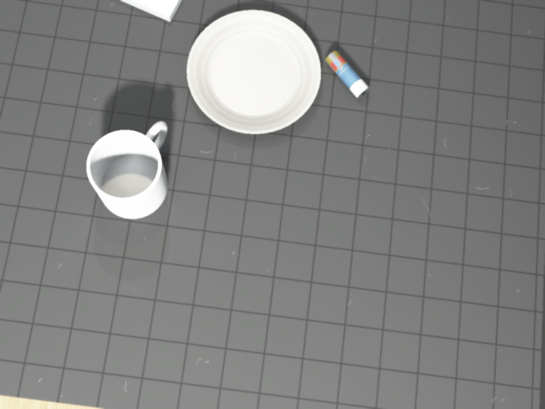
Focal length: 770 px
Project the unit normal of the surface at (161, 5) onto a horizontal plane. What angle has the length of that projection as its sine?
0 degrees
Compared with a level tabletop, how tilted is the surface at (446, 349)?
0 degrees
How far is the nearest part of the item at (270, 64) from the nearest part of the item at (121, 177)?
5.9 centimeters
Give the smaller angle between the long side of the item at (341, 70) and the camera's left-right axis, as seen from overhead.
52 degrees
